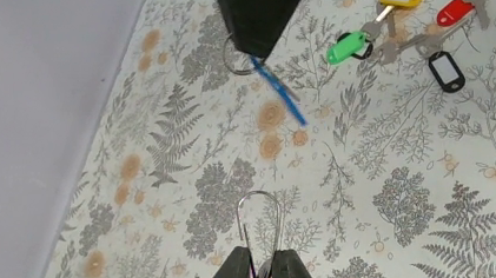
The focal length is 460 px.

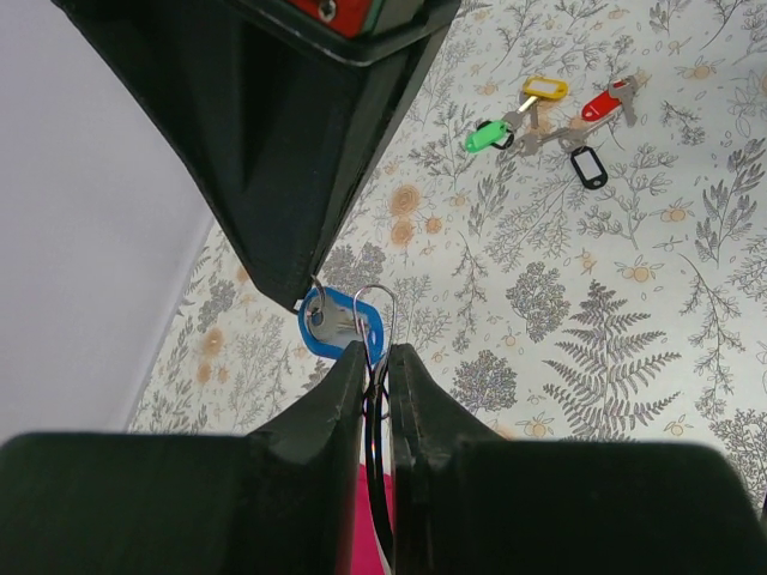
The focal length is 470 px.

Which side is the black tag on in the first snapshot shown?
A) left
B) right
B) right
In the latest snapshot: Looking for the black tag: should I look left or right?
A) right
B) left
A) right
